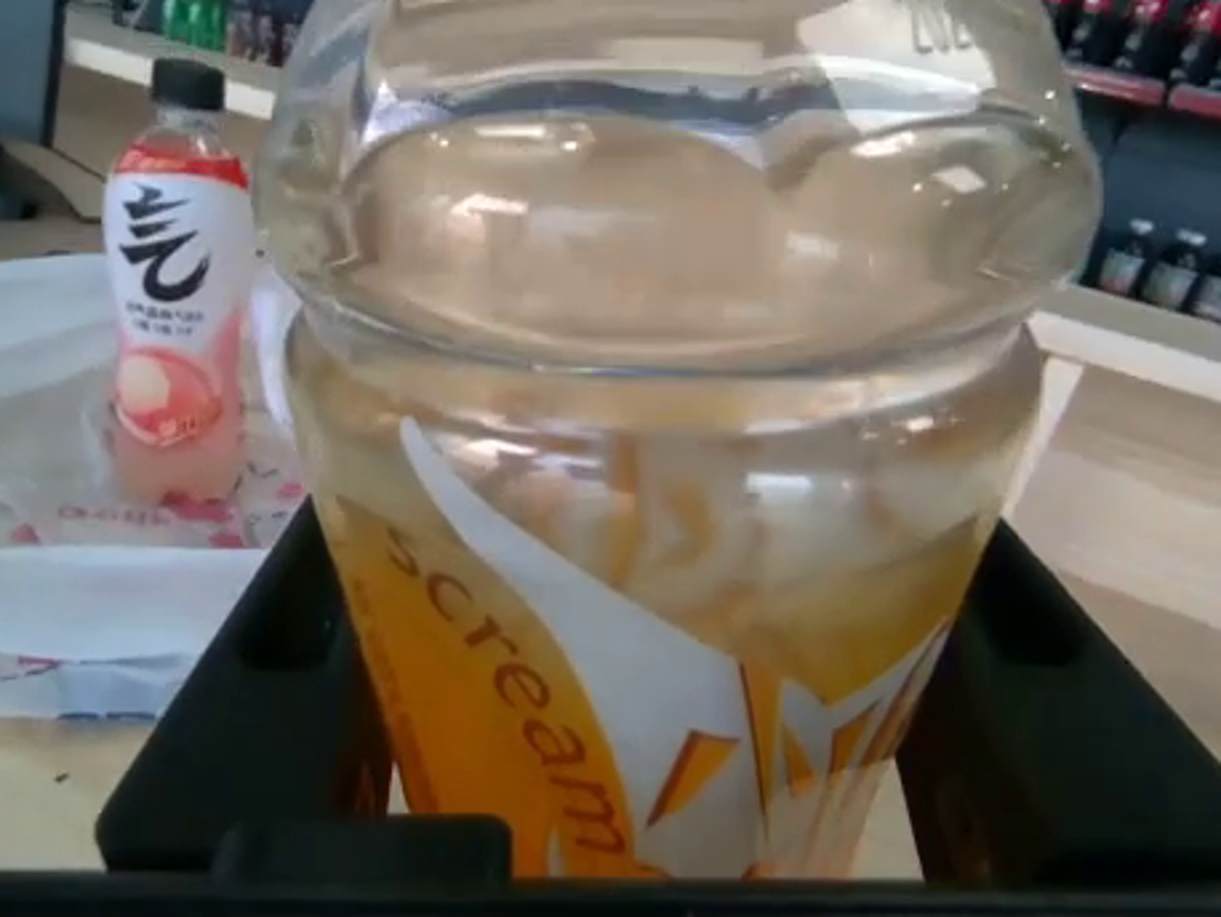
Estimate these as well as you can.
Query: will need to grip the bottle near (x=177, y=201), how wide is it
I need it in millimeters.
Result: 58 millimeters, roughly.
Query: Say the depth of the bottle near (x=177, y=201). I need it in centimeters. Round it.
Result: Estimated at 38 centimeters.
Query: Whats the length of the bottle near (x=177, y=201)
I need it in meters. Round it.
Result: That's around 0.20 meters.
